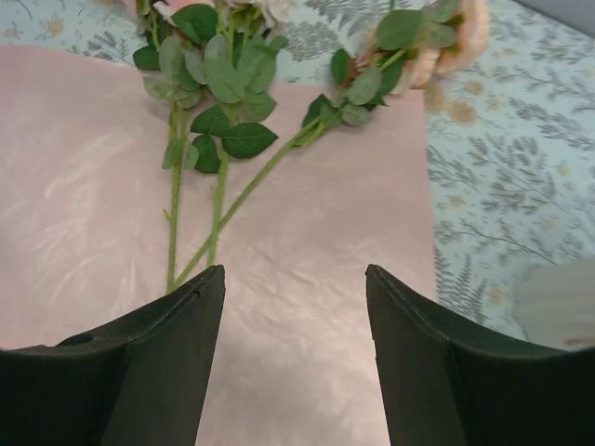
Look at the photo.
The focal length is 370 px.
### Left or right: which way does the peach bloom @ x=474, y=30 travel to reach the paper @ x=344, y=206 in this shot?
left

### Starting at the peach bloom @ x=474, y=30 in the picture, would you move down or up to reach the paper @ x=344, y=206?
down

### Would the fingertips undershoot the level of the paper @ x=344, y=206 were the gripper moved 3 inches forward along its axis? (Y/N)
Y

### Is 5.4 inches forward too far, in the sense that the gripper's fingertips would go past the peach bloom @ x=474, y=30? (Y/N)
N

